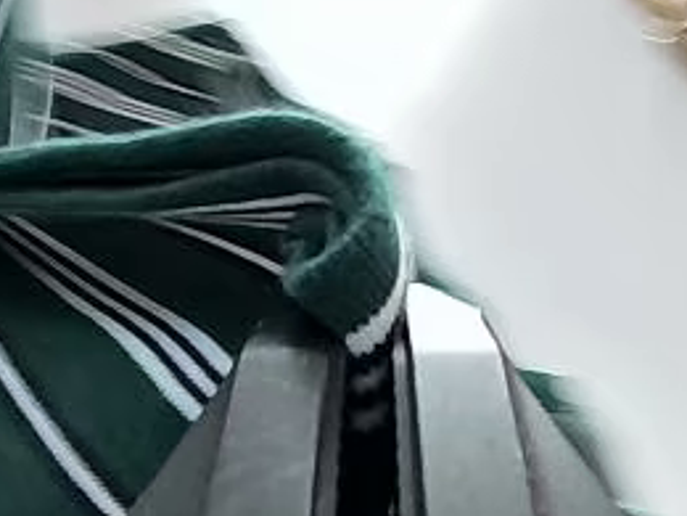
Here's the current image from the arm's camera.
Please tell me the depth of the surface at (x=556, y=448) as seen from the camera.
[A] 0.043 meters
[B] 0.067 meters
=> B
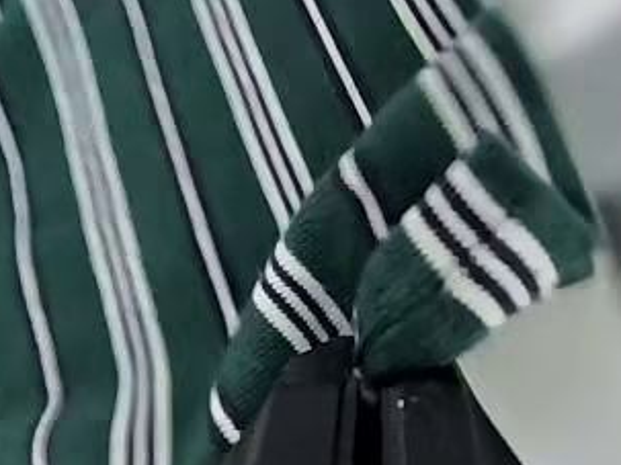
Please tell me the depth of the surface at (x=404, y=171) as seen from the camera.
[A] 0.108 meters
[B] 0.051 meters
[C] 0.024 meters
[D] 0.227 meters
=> A
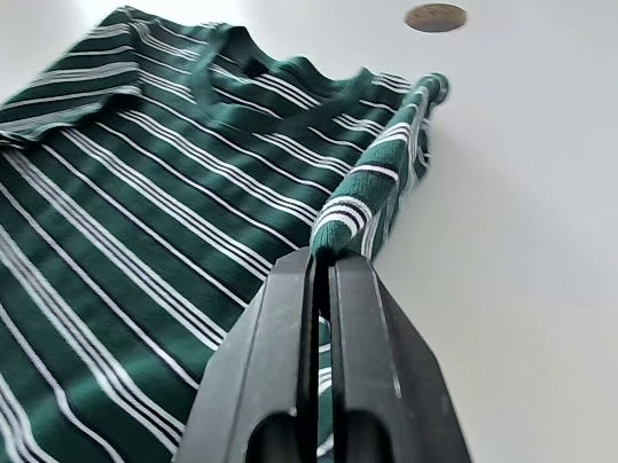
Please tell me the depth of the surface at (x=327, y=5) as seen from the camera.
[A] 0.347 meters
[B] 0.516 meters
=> A
